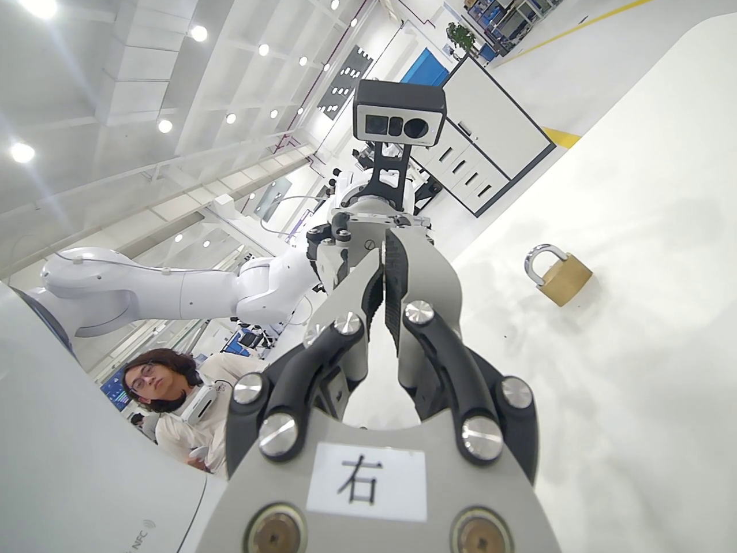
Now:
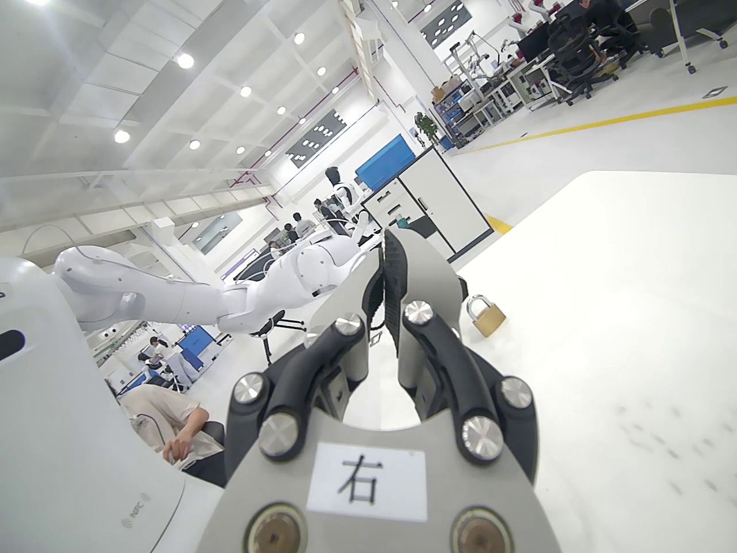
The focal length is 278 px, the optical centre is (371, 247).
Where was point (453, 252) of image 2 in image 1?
[508, 179]
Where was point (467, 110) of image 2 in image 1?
[508, 6]
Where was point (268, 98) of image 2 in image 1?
[287, 51]
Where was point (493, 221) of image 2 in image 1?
[555, 134]
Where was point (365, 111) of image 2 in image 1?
[390, 38]
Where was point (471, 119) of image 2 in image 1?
[514, 16]
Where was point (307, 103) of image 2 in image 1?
[328, 45]
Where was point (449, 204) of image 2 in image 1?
[501, 120]
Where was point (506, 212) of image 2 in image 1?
[570, 119]
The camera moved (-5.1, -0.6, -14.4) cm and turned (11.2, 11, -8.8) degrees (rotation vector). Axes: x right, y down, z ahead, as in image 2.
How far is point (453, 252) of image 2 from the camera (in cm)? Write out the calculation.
Same point in image 1: (508, 179)
Lens distortion: small
With the camera's turn undone = (508, 179) rotated by (-11.2, -11, 8.8) degrees = (449, 253)
Shift in x = 449 - 453 = -4 px, too small to triangulate
Estimated depth ≈ 246.7 cm
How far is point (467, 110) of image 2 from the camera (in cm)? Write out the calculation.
Same point in image 1: (508, 6)
Lens distortion: too large to triangulate
Estimated depth ≈ 578.2 cm
